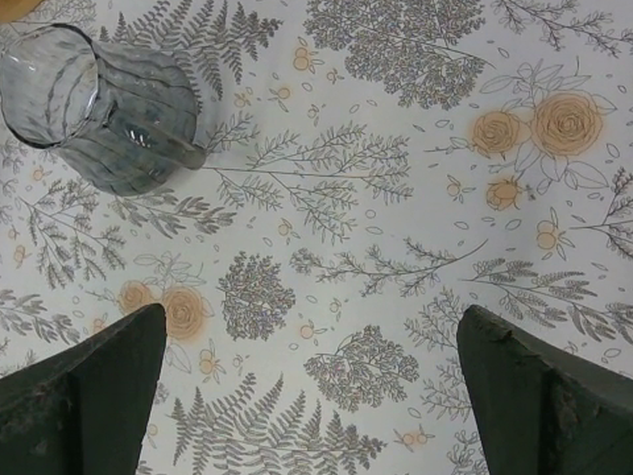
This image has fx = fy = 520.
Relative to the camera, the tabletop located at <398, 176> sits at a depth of 34 cm.
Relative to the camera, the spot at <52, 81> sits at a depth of 35 cm.
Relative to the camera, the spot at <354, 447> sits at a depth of 34 cm.
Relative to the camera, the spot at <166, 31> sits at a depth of 40 cm.
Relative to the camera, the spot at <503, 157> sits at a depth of 32 cm.
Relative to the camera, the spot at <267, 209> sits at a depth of 37 cm.
